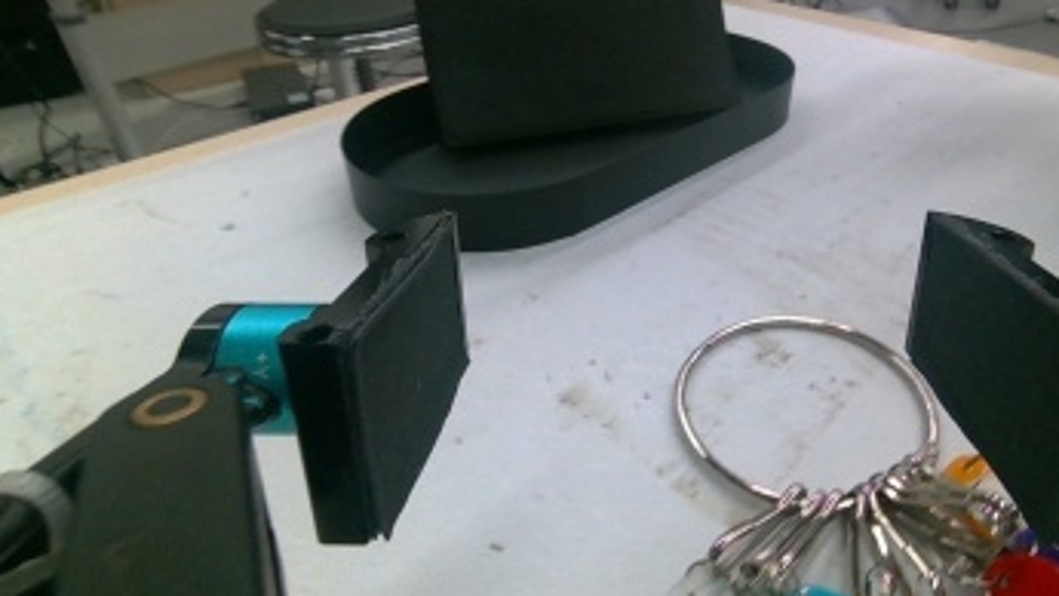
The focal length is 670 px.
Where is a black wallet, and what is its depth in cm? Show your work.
Location: (569, 50)
Opposite edges: (427, 65), (723, 32)
Span in pixels = √((723 - 427)² + (65 - 32)²) = 298 px
Physical span ≈ 18.2 cm
Distance from the camera = focal length × physical span / span in pixels = 670 × 18.2 / 298 = 40.9 cm
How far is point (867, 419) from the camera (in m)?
0.221
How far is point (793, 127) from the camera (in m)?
0.419
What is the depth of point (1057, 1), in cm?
311.7
